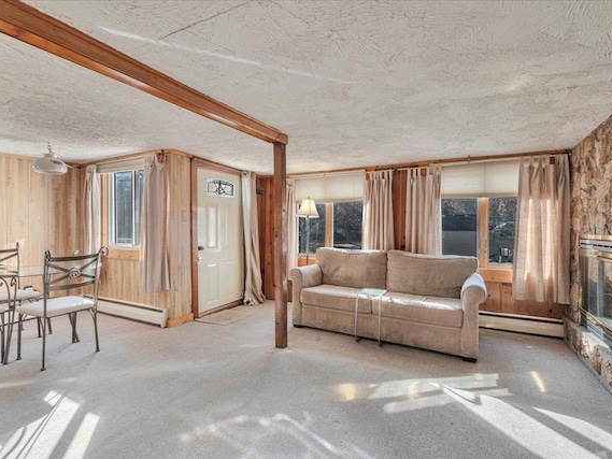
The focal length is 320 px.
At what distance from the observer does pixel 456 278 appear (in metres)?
3.74

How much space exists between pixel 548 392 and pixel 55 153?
19.0 feet

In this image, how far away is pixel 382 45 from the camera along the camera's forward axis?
1.64 metres

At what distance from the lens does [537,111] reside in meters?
2.52

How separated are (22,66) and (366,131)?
2.55 m

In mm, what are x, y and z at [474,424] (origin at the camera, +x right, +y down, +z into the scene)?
(1086, 1252, 2080)

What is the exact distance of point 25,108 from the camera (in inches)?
102

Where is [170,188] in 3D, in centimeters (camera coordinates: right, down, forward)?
(-169, -51, 404)

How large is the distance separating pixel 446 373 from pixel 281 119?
2633 millimetres

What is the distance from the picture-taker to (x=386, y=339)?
3.49 metres

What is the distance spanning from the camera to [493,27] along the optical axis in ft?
4.85

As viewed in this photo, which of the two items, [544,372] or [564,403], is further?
[544,372]

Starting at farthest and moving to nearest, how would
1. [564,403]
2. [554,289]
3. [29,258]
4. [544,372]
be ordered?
[29,258] → [554,289] → [544,372] → [564,403]

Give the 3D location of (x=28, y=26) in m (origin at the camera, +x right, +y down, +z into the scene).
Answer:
(-1.22, -0.90, 1.43)

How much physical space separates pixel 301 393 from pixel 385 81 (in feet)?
7.45

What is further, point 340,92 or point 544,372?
point 544,372

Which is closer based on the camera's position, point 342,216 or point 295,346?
point 295,346

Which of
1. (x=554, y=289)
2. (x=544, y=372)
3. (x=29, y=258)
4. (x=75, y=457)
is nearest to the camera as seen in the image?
(x=75, y=457)

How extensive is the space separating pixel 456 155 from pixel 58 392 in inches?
181

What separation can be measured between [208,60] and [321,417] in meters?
2.30

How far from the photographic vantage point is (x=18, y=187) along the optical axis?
174 inches

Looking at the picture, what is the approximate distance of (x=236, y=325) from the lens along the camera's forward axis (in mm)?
4111

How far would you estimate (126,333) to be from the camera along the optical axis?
3.74 m
